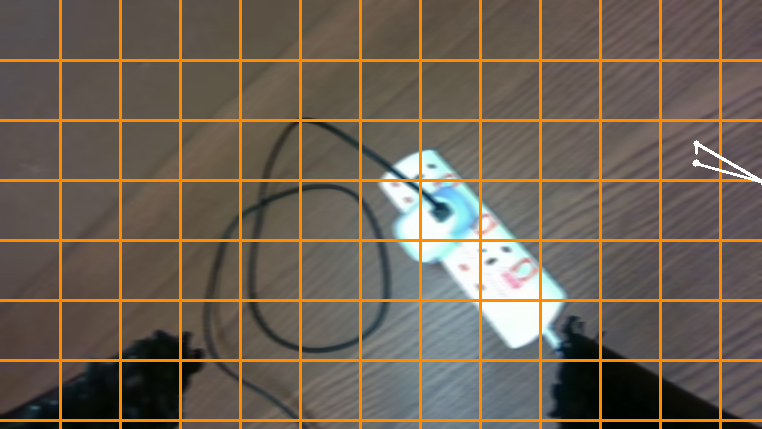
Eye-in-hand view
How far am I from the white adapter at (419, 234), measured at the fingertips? Close to 25.4 cm.
